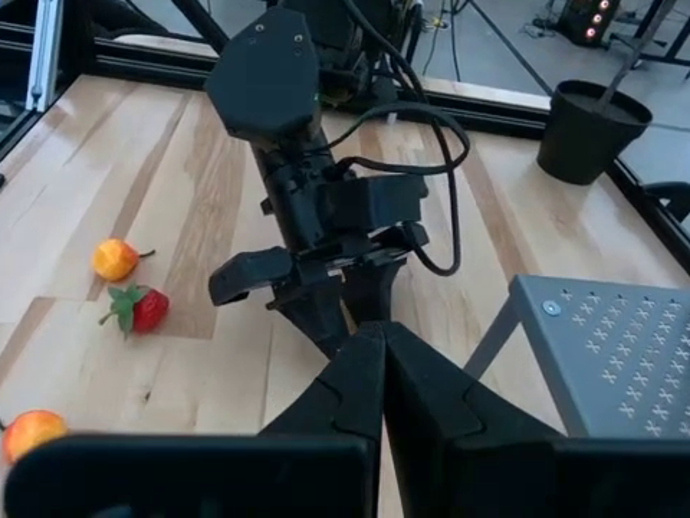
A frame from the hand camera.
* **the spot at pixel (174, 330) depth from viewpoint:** 34 centimetres
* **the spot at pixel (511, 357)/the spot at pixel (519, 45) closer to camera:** the spot at pixel (511, 357)
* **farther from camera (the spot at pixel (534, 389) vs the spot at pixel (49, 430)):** the spot at pixel (534, 389)
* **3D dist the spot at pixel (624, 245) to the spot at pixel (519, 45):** 412 centimetres
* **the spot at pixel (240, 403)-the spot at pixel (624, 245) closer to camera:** the spot at pixel (240, 403)
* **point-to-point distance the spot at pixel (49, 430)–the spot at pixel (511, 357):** 33 centimetres
